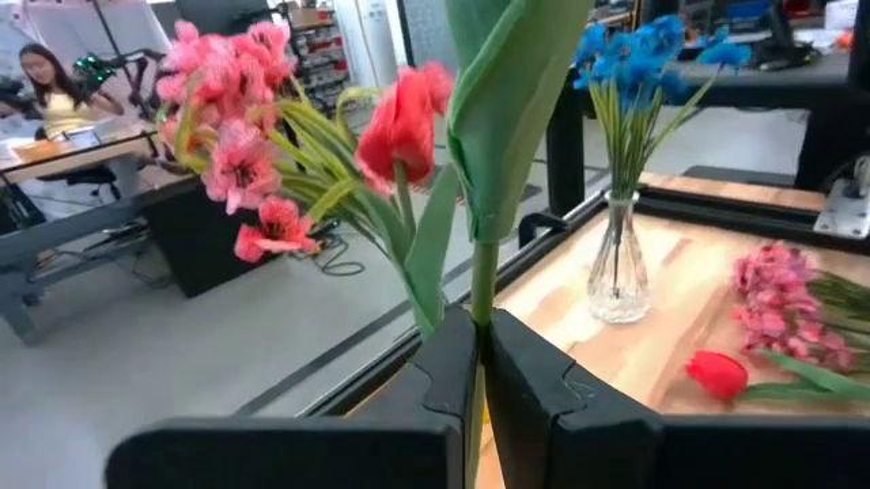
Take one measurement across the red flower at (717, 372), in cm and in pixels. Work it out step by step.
Physical size ~ 3.3 cm
Opposite edges: (705, 387), (730, 359)
Apparent size = sqrt((730 - 705)**2 + (387 - 359)**2) = 38 px
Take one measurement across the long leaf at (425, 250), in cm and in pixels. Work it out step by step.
Physical size ~ 1.5 cm
Opposite edges: (411, 249), (444, 253)
Apparent size = sqrt((444 - 411)**2 + (253 - 249)**2) = 33 px
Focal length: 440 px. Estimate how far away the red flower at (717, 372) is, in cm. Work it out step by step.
Depth = focal length * physical size / apparent size = 440 * 3.3 / 38 = 38.2 cm
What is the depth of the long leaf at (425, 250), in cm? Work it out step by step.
Depth = focal length * physical size / apparent size = 440 * 1.5 / 33 = 20.0 cm
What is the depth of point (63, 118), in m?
2.479
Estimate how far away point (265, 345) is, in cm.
196.5
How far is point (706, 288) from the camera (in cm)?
52.5
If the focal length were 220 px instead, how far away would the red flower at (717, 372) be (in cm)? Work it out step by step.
Depth = focal length * physical size / apparent size = 220 * 3.3 / 38 = 19.1 cm
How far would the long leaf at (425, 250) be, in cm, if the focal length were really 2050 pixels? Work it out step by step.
Depth = focal length * physical size / apparent size = 2050 * 1.5 / 33 = 93.2 cm
